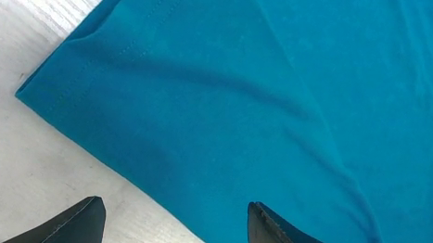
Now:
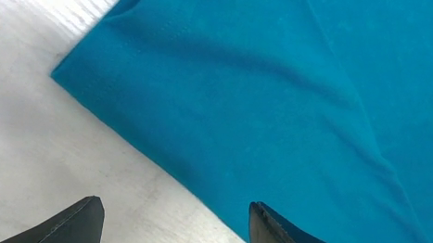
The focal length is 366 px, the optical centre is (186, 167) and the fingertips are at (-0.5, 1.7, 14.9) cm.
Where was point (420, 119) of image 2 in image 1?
[379, 129]
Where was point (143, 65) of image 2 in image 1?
[107, 84]
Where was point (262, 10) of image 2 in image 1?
[224, 30]
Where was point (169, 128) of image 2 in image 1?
[135, 142]
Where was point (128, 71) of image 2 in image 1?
[93, 90]
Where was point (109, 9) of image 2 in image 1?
[73, 30]
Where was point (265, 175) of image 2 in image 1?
[231, 185]
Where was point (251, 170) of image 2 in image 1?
[217, 180]
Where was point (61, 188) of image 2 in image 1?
[28, 202]
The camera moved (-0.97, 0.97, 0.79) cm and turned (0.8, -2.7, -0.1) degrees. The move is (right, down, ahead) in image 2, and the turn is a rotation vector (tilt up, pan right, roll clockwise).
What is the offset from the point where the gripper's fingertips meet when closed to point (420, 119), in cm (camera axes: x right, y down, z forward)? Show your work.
In image 1: (379, 129)
Lens distortion: small
Without the rotation = (379, 129) rotated by (-0.8, 2.7, 0.1) degrees = (401, 134)
Disparity in x = 401 - 420 = -19 px
Pixels from centre = 401 - 186 = 215 px
Depth = (focal length × move right - pixels from centre × move ahead) / disparity = (366 × (-0.97) - 215 × 0.79) / (-19) = (-355.02 - 169.85) / (-19) = -524.87 / (-19) = 27.6 cm
Right of the camera ≈ 17.9 cm
Down from the camera ≈ -3.7 cm
Offset = (right, down, depth) - fingertips = (17.9, -3.7, 27.6) - (-0.5, 1.7, 14.9) = (18.4, -5.4, 12.7) cm
Is that point where the fingertips would close? no
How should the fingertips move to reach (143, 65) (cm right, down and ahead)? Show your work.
In image 1: (107, 84)
Lens distortion: small
Without the rotation = (107, 84) rotated by (-0.8, 2.7, 0.1) degrees = (125, 90)
Disparity in y = 90 - 65 = 25 px
Pixels from centre = 90 - 167 = -77 px
Depth = (focal length × move down - pixels from centre × move ahead) / disparity = (366 × 0.97 - (-77) × 0.79) / 25 = (355.02 - (-60.83)) / 25 = 415.85 / 25 = 16.6 cm
Right of the camera = (x - centre x) × depth / focal length = (143 - 186) × 16.6 / 366 = -2.0 cm
Down from the camera = (y - centre y) × depth / focal length = (65 - 167) × 16.6 / 366 = -4.6 cm
Offset = (right, down, depth) - fingertips = (-2.0, -4.6, 16.6) - (-0.5, 1.7, 14.9) = (-1.5, -6.3, 1.7) cm
Is that point where the fingertips would close? no
